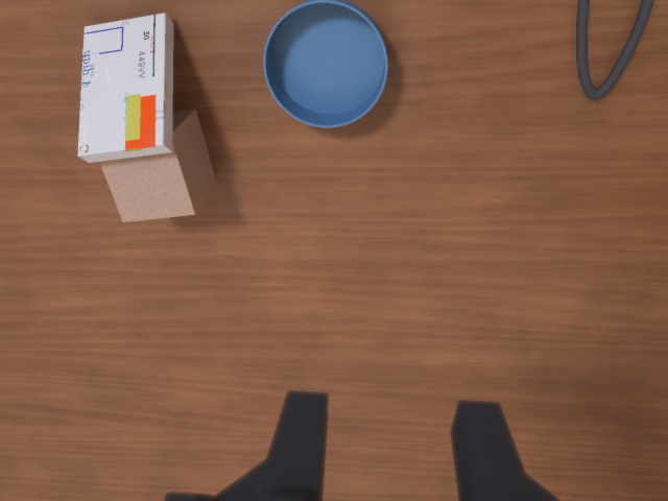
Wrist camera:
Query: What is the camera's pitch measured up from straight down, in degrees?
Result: 31 degrees.
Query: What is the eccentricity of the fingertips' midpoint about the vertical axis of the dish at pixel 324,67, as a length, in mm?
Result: 48 mm.
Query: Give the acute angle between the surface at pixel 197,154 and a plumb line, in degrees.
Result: 0 degrees.
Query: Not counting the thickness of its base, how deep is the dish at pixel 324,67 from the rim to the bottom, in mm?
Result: 21 mm.
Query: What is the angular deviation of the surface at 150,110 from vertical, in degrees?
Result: 47 degrees.
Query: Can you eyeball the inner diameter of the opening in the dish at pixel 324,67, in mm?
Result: 77 mm.
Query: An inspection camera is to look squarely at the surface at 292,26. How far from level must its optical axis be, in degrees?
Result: 90 degrees.
